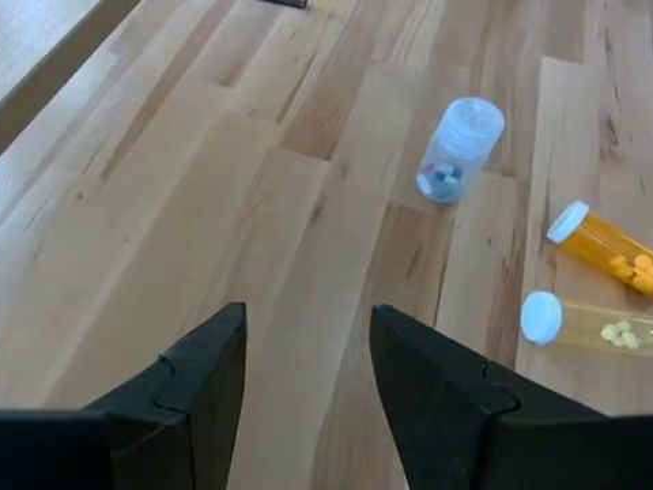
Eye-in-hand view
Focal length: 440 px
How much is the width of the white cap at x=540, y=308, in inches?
0.8 inches
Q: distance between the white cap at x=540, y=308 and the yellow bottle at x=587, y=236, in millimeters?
61 millimeters
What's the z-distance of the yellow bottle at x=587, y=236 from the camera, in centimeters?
25.3 centimeters
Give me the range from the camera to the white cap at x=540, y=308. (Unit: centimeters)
23.0 centimeters
